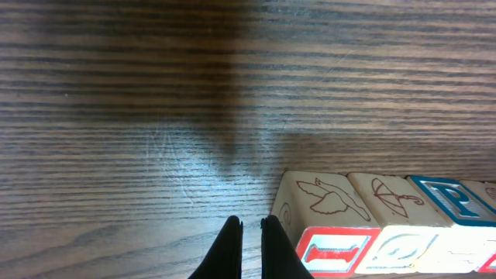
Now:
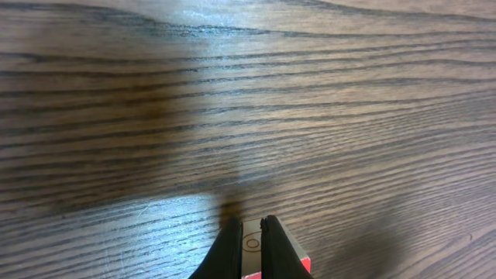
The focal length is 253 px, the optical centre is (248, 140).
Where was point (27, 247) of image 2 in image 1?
[77, 44]
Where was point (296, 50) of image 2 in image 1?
out of view
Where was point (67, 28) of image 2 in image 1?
out of view
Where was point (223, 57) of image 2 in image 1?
out of view
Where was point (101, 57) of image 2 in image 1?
out of view
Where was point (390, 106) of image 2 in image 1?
out of view
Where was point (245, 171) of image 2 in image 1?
[356, 8]
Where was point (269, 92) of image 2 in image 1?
out of view
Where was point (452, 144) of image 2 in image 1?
out of view
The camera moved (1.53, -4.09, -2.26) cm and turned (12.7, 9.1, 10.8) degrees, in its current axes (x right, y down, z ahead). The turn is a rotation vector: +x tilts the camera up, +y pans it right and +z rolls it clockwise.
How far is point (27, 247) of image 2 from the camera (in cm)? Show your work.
Same point in image 1: (77, 44)
Lens distortion: small
Corrected for the turn = (77, 44) rotated by (-12.7, -9.1, -10.8) degrees = (10, 135)
Parallax in y = 135 - 247 = -112 px
Pixels from centre = 135 - 140 = -5 px
Depth = (focal length * move down - pixels from centre * move ahead) / parallax = (253 * (-4.09) - (-5) * (-2.26)) / (-112) = (-1034.77 - 11.3) / (-112) = -1046.07 / (-112) = 9.3 cm
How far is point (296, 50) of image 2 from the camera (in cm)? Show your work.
Same point in image 1: out of view, so can't triangulate
Estimated depth ~ 10.4 cm
